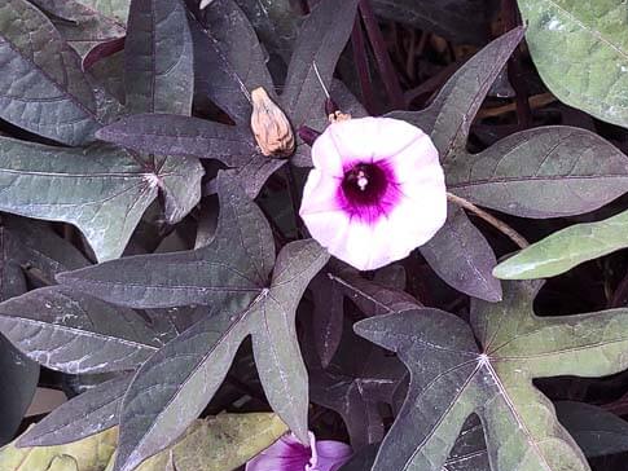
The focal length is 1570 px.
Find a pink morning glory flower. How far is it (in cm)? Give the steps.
Position in the image: (373, 190)
Endpoints: (356, 268), (390, 119)
Size in the image = sqrt((390 - 356)^2 + (268 - 119)^2) = 153 px
Actual size: about 4.8 cm
Distance = focal length * actual size / size in the image = 1570 * 4.8 / 153 = 49.3 cm
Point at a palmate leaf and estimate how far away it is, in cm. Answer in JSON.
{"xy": [510, 417], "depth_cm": 49.6}
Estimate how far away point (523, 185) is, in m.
0.500
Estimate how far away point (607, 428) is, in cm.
53.3
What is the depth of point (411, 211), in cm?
49.6
